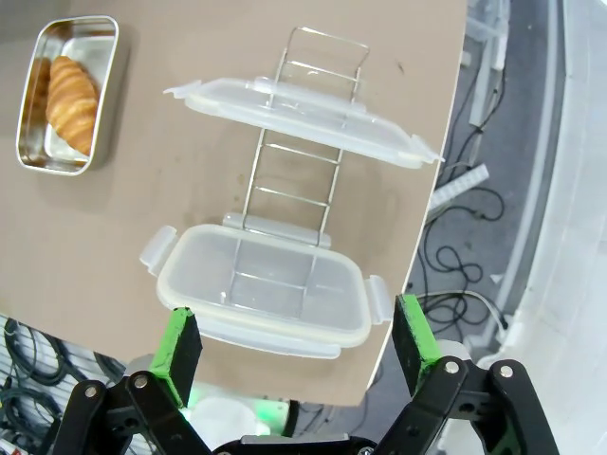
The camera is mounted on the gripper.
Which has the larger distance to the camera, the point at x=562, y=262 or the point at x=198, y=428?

The point at x=562, y=262.

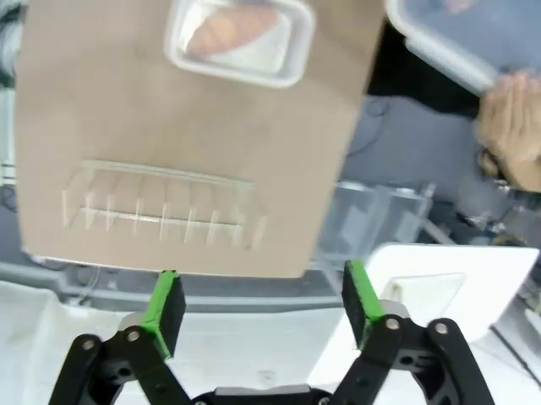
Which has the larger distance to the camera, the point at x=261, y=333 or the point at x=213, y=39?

The point at x=261, y=333.

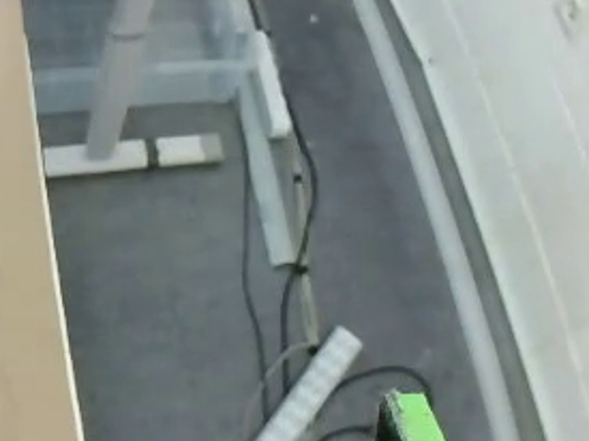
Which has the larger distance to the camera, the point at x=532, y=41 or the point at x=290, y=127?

The point at x=290, y=127.

